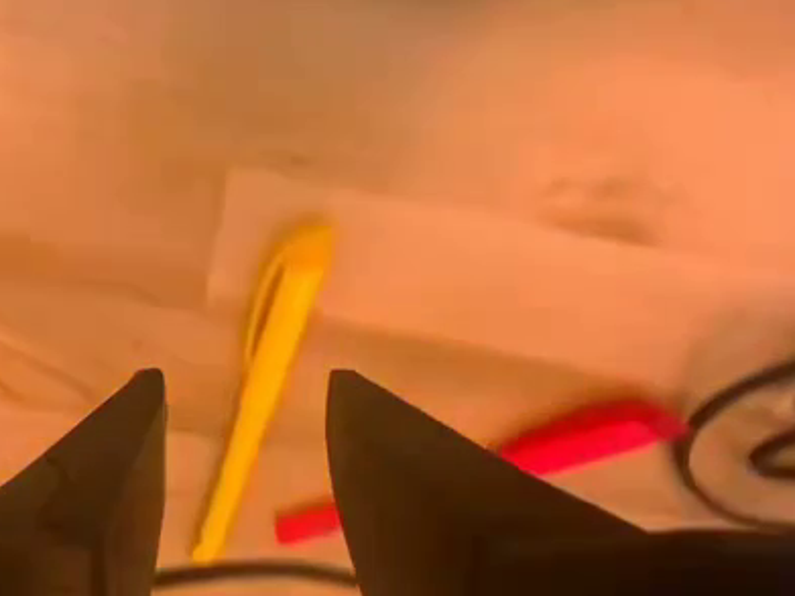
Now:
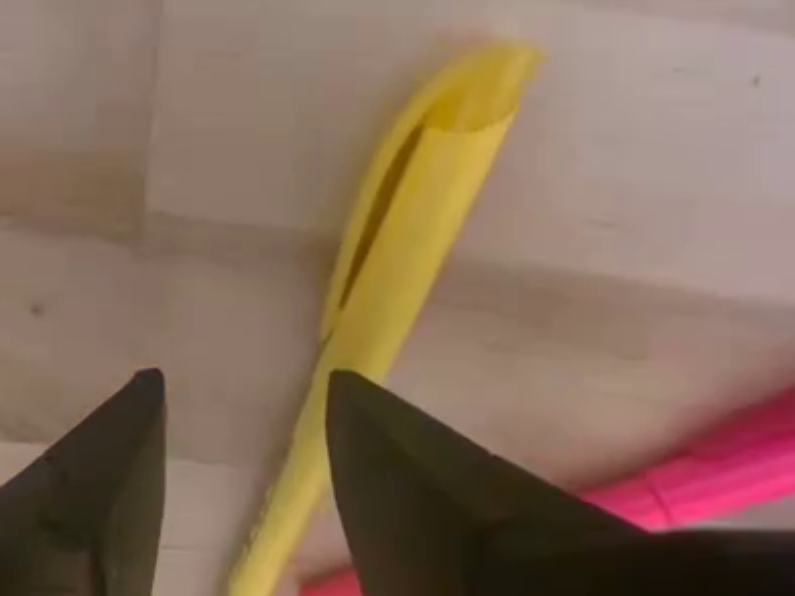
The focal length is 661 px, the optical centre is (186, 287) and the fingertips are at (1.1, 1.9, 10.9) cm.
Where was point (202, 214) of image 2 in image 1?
[234, 299]
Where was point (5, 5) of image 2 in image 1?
[139, 191]
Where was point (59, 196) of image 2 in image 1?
[159, 284]
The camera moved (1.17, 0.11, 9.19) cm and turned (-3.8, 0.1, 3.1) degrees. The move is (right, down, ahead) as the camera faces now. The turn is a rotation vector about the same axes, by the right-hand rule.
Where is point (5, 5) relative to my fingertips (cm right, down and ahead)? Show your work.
In image 1: (139, 191)
Lens distortion: small
Corrected for the turn = (139, 191) rotated by (3.8, -0.1, -3.1) degrees = (131, 149)
Shift in y = 149 − 5 = 144 px
Pixels from centre = 149 − 287 = -138 px
Depth = (focal length × move down − pixels from centre × move ahead) / shift = (661 × 0.11 − (-138) × 9.19) / 144 = (72.71 − (-1268.22)) / 144 = 1340.93 / 144 = 9.3 cm
Right of the camera = (x − centre x) × depth / focal length = (5 − 186) × 9.3 / 661 = -2.5 cm
Down from the camera = (y − centre y) × depth / focal length = (5 − 287) × 9.3 / 661 = -4.0 cm
Offset = (right, down, depth) − fingertips = (-2.5, -4.0, 9.3) − (1.1, 1.9, 10.9) = (-3.6, -5.9, -1.6) cm
Is that point where the fingertips would close? no
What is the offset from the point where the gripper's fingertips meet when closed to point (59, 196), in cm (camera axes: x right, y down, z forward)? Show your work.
In image 1: (159, 284)
Lens distortion: small
Corrected for the turn = (159, 284) rotated by (3.8, -0.1, -3.1) degrees = (156, 242)
Shift in x = 156 − 59 = 97 px
Pixels from centre = 156 − 186 = -30 px
Depth = (focal length × move right − pixels from centre × move ahead) / shift = (661 × 1.17 − (-30) × 9.19) / 97 = (773.37 − (-275.7)) / 97 = 1049.07 / 97 = 10.8 cm
Right of the camera = (x − centre x) × depth / focal length = (59 − 186) × 10.8 / 661 = -2.1 cm
Down from the camera = (y − centre y) × depth / focal length = (196 − 287) × 10.8 / 661 = -1.5 cm
Offset = (right, down, depth) − fingertips = (-2.1, -1.5, 10.8) − (1.1, 1.9, 10.9) = (-3.2, -3.4, -0.1) cm
Is that point where the fingertips would close? no
